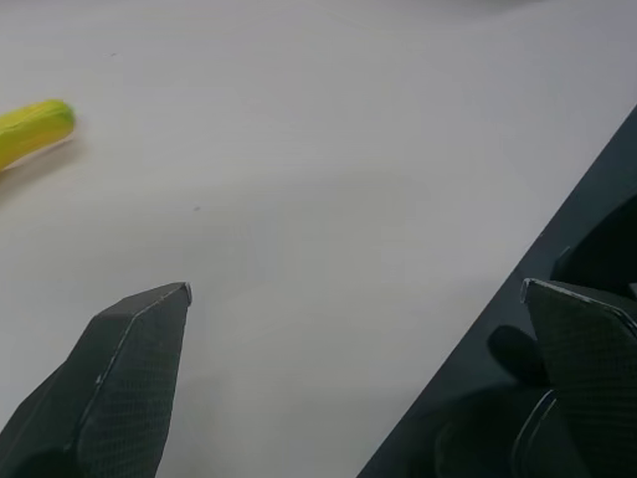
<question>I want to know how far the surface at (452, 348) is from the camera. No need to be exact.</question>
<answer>The depth is 12cm.</answer>
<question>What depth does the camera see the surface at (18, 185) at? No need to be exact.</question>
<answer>Approximately 16cm.</answer>
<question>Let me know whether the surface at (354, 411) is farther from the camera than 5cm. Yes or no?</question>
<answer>Yes.</answer>
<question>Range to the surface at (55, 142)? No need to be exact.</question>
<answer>Roughly 16cm.</answer>
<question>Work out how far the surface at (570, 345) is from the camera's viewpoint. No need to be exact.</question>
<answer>That's 8cm.</answer>
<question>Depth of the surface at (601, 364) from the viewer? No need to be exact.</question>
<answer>8cm, roughly.</answer>
